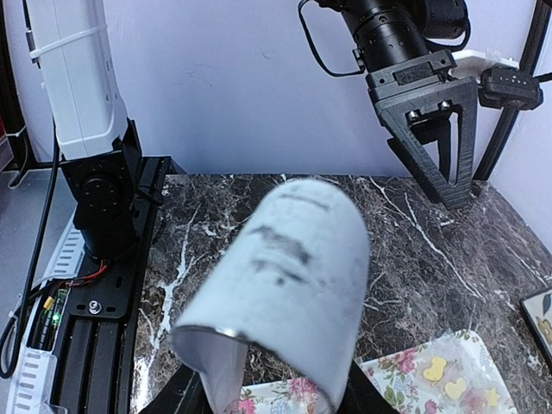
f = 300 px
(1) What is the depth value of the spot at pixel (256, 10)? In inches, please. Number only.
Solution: 14.4
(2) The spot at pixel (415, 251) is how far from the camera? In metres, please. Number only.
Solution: 0.376
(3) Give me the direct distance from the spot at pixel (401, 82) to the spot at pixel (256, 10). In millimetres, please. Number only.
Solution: 311
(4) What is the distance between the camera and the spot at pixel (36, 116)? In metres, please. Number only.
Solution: 0.392
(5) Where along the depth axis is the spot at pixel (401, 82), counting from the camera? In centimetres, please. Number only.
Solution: 15.9
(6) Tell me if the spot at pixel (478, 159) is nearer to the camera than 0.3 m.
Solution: No
